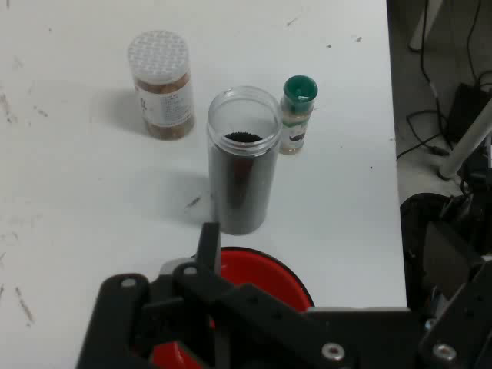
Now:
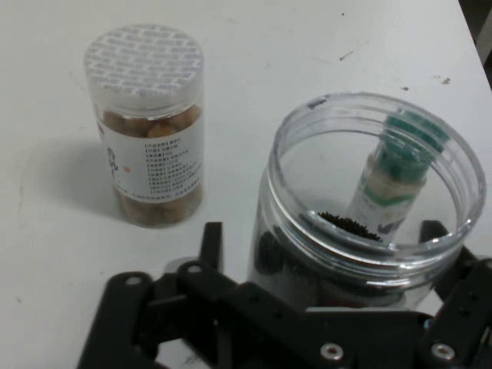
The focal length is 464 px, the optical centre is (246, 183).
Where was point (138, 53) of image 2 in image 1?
[154, 48]
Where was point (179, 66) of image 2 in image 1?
[175, 56]
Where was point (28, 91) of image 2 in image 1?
[84, 55]
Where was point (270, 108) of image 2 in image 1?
[237, 63]
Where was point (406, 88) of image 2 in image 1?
[329, 46]
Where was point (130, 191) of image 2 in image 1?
[153, 121]
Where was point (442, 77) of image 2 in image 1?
[356, 36]
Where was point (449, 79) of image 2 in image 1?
[361, 38]
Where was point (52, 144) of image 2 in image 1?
[104, 91]
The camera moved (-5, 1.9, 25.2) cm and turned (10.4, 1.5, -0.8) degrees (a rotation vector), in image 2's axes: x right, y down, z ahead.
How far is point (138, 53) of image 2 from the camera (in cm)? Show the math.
Match in image 1: (154, 48)
Lens distortion: small
With the camera's turn undone = (154, 48) rotated by (-10.4, -1.5, 0.8) degrees = (146, 134)
Disparity in y = 134 - 53 = 81 px
Pixels from centre = 134 - 183 = -49 px
Depth = (focal length * move down - pixels from centre * move ahead) / disparity = (464 * 1.9 - (-49) * 25.2) / 81 = (881.6 - (-1234.8)) / 81 = 2116.4 / 81 = 26.1 cm
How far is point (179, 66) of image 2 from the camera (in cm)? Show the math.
Match in image 1: (175, 56)
Lens distortion: small
With the camera's turn undone = (175, 56) rotated by (-10.4, -1.5, 0.8) degrees = (166, 142)
Disparity in y = 142 - 66 = 76 px
Pixels from centre = 142 - 183 = -41 px
Depth = (focal length * move down - pixels from centre * move ahead) / disparity = (464 * 1.9 - (-41) * 25.2) / 76 = (881.6 - (-1033.2)) / 76 = 1914.8 / 76 = 25.2 cm
